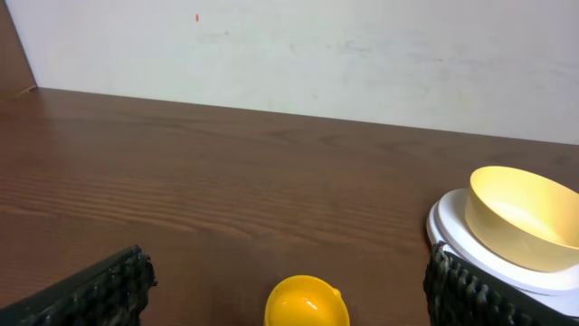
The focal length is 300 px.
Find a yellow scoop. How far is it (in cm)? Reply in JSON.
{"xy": [304, 300], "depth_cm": 23.7}
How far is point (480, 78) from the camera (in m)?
0.55
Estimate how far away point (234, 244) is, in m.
0.31
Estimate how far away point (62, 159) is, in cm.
40.1
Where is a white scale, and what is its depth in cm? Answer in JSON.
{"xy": [552, 288], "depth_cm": 25.8}
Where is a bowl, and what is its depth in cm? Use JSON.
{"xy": [521, 211], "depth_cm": 32.1}
